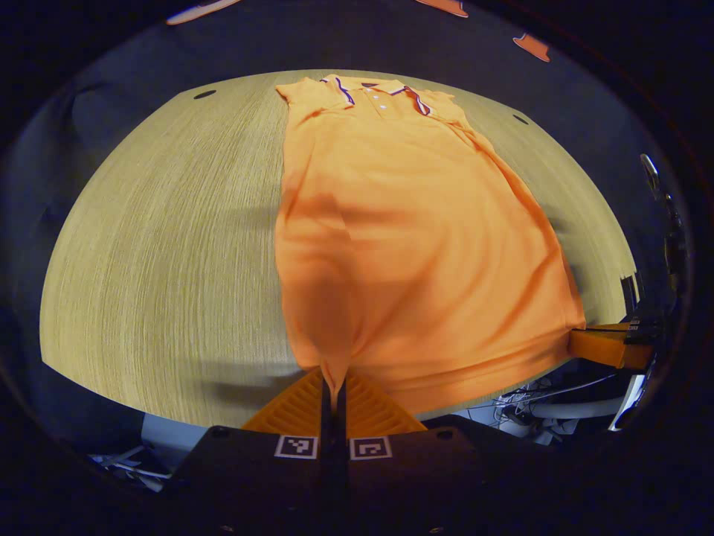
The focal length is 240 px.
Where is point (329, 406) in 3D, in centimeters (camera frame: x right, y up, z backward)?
(-1.2, -7.9, -10.1)

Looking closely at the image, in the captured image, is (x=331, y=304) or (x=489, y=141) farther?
(x=489, y=141)

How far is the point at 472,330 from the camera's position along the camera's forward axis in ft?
0.538

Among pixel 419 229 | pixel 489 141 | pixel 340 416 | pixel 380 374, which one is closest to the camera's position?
pixel 340 416

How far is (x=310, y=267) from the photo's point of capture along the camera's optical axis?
166mm

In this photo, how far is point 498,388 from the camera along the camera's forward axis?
0.495 feet

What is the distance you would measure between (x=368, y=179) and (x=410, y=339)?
159 millimetres

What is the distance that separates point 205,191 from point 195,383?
7.70 inches

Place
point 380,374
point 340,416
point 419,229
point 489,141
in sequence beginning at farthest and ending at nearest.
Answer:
point 489,141
point 419,229
point 380,374
point 340,416

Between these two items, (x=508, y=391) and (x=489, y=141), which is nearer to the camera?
(x=508, y=391)

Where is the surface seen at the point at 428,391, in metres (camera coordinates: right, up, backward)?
(0.055, -0.100, -0.146)

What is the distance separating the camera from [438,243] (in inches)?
7.42

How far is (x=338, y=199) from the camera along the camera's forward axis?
194 millimetres

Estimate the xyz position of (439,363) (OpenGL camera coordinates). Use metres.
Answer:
(0.061, -0.077, -0.153)

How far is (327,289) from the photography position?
16.2cm

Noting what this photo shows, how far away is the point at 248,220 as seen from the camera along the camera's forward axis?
179 millimetres

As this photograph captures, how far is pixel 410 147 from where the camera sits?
237mm

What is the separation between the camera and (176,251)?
15.9cm

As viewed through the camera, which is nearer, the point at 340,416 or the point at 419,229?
the point at 340,416

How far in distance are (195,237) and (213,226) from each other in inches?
0.74

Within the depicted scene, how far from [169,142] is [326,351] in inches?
15.00

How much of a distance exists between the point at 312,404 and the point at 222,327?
0.293ft

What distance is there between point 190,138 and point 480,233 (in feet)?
1.265
